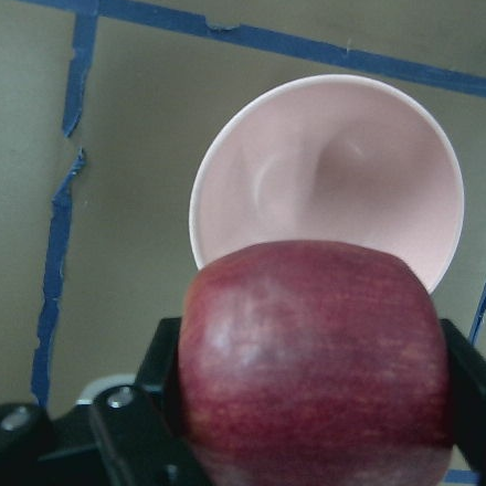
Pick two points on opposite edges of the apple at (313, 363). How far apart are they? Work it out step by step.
Actual size: about 6.5 cm
Endpoints: (179, 363), (446, 363)
Apparent size = 446 - 179 = 267 px
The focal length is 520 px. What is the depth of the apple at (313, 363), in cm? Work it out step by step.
Distance from the camera = focal length * actual size / apparent size = 520 * 6.5 / 267 = 12.7 cm
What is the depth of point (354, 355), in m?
0.122
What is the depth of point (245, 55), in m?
0.253
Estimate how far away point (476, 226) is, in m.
0.291
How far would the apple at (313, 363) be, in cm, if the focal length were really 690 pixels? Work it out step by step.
Distance from the camera = focal length * actual size / apparent size = 690 * 6.5 / 267 = 16.8 cm
